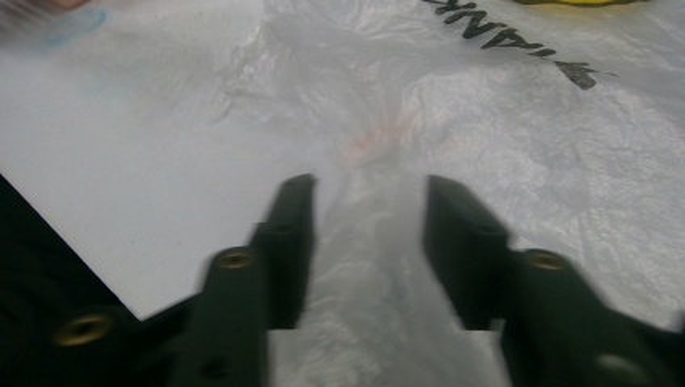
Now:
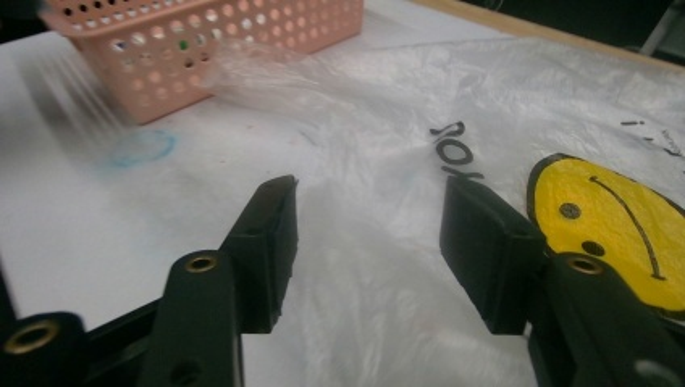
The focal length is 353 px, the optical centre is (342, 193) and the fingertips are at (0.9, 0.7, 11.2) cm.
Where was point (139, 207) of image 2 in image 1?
[81, 65]
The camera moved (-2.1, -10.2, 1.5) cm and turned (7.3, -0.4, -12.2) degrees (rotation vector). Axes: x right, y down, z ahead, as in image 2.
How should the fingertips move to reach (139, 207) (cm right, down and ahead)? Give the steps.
Same point in image 1: (81, 65)
Lens distortion: small
With the camera's turn undone = (81, 65) rotated by (-7.3, 0.4, 12.2) degrees = (123, 65)
Disparity in y = 65 - 207 = -142 px
Pixels from centre = 65 - 193 = -128 px
Depth = (focal length * move down - pixels from centre * move ahead) / disparity = (353 * (-10.2) - (-128) * 1.5) / (-142) = (-3600.6 - (-192)) / (-142) = -3408.6 / (-142) = 24.0 cm
Right of the camera = (x - centre x) * depth / focal length = (139 - 342) * 24.0 / 353 = -13.8 cm
Down from the camera = (y - centre y) * depth / focal length = (207 - 193) * 24.0 / 353 = 1.0 cm
Offset = (right, down, depth) - fingertips = (-13.8, 1.0, 24.0) - (0.9, 0.7, 11.2) = (-14.7, 0.3, 12.8) cm
Is that point where the fingertips would close? no
